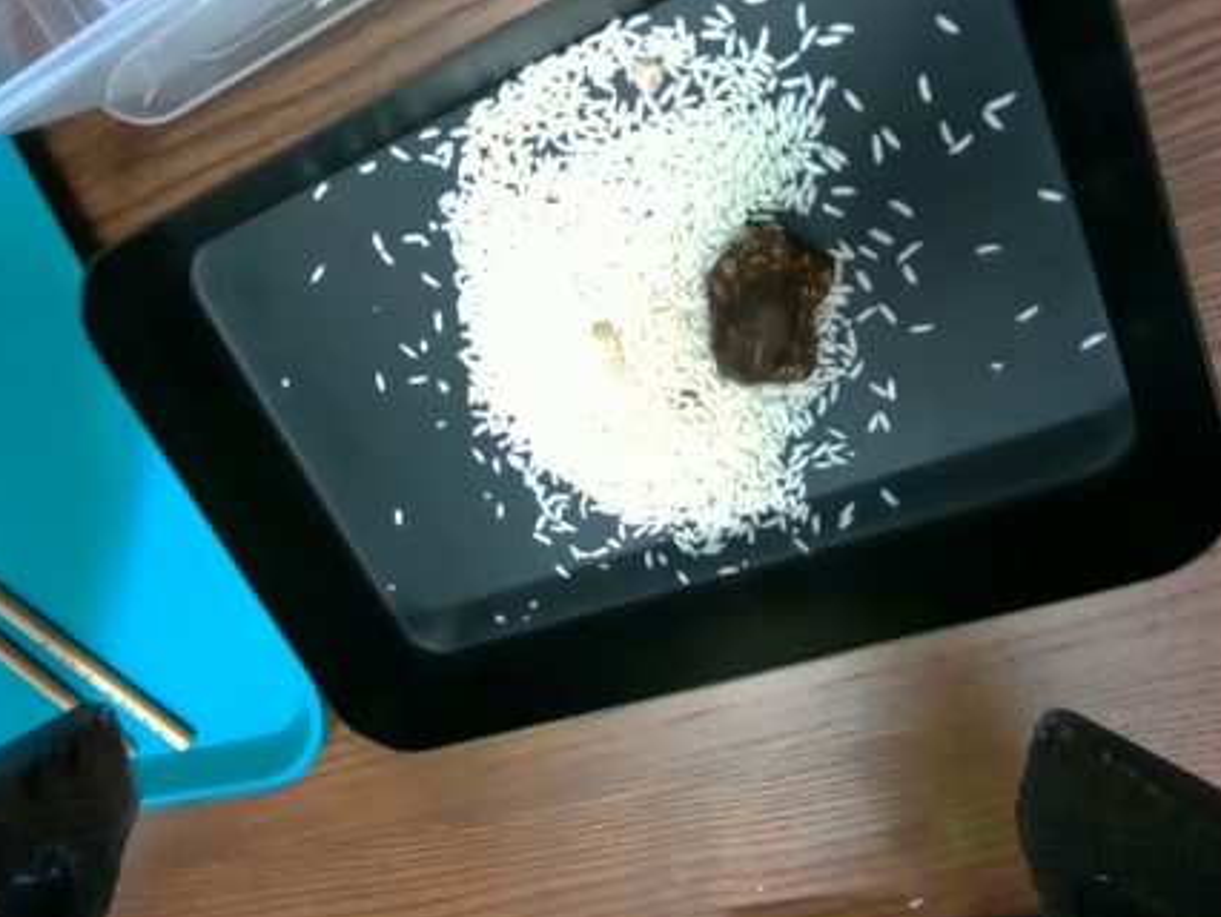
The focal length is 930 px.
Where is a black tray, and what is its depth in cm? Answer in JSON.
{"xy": [1041, 491], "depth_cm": 26.8}
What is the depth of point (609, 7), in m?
0.237
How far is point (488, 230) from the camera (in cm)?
27.1
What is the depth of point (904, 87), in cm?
23.2
